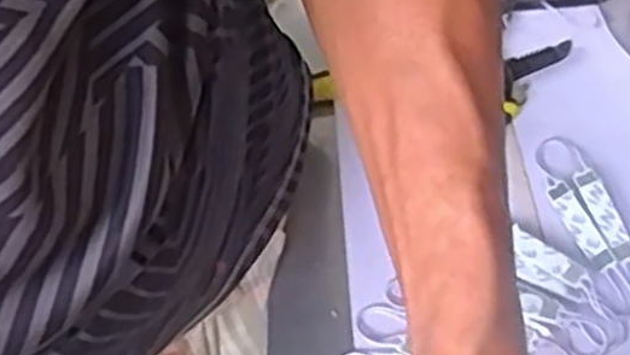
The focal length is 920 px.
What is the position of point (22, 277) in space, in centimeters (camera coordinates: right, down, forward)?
(-9.0, 3.1, 29.7)

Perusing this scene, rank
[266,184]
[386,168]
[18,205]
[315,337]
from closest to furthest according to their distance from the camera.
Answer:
[18,205] < [386,168] < [266,184] < [315,337]

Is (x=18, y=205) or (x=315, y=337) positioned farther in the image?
(x=315, y=337)

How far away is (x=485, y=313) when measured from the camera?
0.287 meters

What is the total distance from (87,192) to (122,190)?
0.040 ft

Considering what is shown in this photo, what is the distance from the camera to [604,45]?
1.854ft

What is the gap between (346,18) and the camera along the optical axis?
333mm

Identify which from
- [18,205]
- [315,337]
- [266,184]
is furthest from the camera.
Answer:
[315,337]

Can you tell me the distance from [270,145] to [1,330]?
7.16 inches

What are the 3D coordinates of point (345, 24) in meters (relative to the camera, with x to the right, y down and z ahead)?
(0.011, -0.054, 0.333)

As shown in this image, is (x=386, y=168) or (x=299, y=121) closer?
(x=386, y=168)

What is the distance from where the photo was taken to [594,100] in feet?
1.785

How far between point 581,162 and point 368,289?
14.1 centimetres

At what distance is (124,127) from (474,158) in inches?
4.45

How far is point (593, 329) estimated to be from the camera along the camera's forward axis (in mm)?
467

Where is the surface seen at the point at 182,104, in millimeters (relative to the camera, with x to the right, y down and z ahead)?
(-43, -24, 316)

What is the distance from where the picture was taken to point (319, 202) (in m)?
0.598

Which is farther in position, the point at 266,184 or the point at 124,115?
the point at 266,184

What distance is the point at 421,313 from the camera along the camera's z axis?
30.2cm

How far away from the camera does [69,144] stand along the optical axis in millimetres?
292

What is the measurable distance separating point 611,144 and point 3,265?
359 millimetres

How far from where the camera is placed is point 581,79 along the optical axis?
1.814 feet

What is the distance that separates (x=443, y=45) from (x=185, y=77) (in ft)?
0.284
